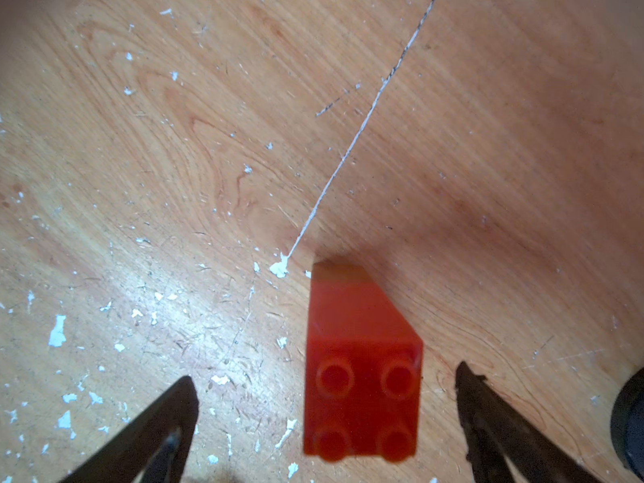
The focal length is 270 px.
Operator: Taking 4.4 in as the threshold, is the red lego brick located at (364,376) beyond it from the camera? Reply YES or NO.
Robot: NO
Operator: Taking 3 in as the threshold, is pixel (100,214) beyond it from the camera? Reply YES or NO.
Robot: YES
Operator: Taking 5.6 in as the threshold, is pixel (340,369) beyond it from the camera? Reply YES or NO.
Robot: NO
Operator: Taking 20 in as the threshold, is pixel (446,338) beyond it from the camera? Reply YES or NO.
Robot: NO
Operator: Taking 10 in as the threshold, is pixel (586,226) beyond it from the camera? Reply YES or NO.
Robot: NO
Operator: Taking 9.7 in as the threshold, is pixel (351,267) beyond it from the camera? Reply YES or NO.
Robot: NO
